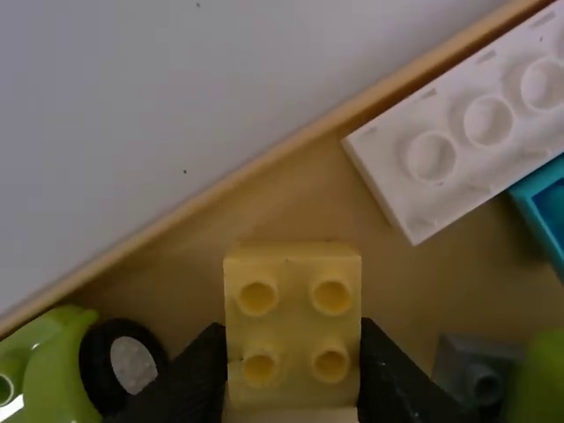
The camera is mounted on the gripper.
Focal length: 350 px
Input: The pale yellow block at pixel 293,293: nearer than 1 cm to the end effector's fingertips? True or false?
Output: false
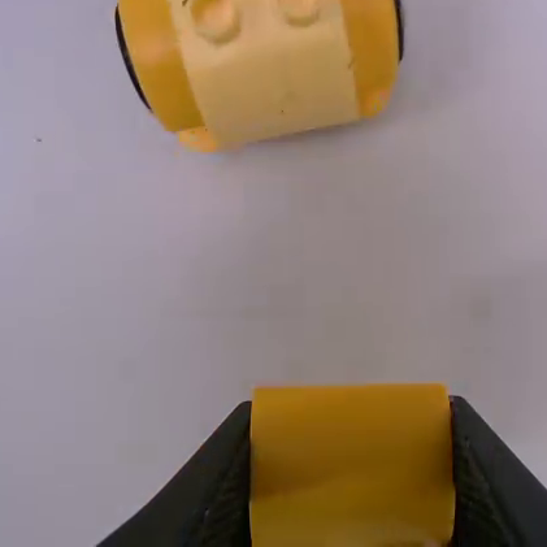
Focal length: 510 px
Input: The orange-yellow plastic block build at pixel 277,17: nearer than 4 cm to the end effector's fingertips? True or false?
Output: false
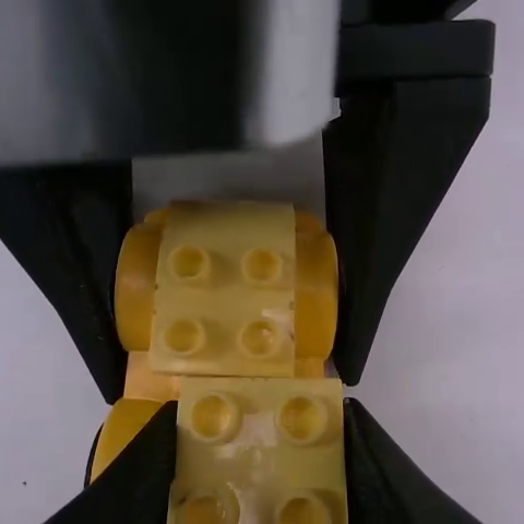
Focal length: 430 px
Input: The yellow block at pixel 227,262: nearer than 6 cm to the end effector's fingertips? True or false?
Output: true
